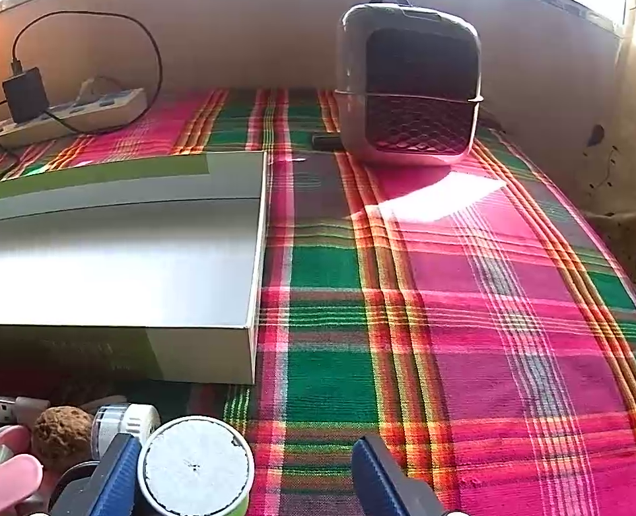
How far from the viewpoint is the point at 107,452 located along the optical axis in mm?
89

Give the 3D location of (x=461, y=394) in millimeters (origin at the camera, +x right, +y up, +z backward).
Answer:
(64, -56, -162)

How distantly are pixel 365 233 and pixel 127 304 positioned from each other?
0.468 feet

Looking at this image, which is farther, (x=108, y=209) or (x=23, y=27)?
(x=23, y=27)

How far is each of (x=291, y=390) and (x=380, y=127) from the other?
21.7 cm

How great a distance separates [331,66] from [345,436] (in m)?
0.482

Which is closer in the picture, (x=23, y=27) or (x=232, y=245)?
(x=232, y=245)

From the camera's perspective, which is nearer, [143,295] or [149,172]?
[143,295]

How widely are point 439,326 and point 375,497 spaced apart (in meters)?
0.117

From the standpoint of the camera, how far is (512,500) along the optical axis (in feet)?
0.407

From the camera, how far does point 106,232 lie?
9.27 inches

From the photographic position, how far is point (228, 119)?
41.1 cm

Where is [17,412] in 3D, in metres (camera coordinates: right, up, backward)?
(-0.116, -0.056, -0.118)

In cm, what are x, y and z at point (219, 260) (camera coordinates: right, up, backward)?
(-5.3, -0.1, -21.8)

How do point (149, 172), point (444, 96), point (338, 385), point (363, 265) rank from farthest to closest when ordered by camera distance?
1. point (444, 96)
2. point (149, 172)
3. point (363, 265)
4. point (338, 385)

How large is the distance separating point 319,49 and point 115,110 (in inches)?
10.41

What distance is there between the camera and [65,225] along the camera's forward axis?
0.796 ft

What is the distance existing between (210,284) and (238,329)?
0.241ft

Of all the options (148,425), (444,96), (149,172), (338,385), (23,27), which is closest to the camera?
(148,425)

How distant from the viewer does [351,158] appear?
33.8 centimetres

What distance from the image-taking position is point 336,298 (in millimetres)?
201

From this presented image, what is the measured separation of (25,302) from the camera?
0.185 meters

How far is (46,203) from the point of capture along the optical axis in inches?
9.87
